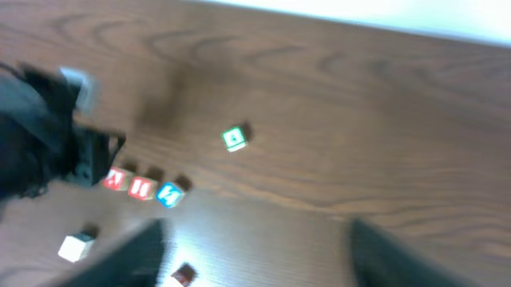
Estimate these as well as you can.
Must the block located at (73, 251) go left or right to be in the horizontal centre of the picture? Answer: Right
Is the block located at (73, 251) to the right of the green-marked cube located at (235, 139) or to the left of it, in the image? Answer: Left
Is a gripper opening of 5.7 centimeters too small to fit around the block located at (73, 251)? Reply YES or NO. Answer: NO
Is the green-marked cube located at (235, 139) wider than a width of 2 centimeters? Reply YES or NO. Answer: YES
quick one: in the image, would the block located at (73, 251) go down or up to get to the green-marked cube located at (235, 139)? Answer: Up
